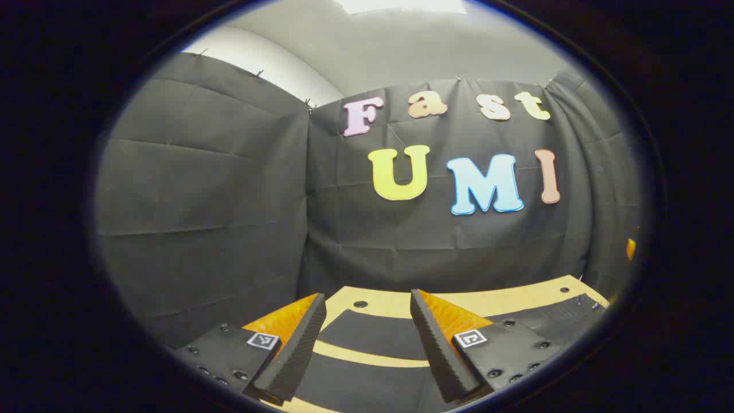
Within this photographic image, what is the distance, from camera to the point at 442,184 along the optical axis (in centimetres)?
90.0

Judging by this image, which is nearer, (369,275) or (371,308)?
(371,308)

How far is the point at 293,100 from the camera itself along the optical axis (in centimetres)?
129.0

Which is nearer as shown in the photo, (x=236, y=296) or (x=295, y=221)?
(x=236, y=296)

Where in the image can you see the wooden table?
[516,301]

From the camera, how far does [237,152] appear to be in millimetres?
849

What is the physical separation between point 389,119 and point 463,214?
864 mm

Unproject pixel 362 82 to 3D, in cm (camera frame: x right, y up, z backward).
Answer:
(-5.0, 277.1, -274.4)

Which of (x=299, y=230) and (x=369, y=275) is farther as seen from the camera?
(x=299, y=230)

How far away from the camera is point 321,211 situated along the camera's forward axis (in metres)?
1.287

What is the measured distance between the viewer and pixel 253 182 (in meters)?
0.962

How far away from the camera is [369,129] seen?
1.192m

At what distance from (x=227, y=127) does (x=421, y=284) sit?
151.6 cm

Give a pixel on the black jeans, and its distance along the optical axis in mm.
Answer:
[373,338], 434 mm

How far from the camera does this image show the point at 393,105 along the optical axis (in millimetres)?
1131

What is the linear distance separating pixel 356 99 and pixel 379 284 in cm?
161.5

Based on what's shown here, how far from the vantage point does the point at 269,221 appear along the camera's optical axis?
1.050m

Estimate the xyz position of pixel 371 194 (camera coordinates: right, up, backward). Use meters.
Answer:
(0.036, 0.106, -1.107)

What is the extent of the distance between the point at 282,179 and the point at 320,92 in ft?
8.492
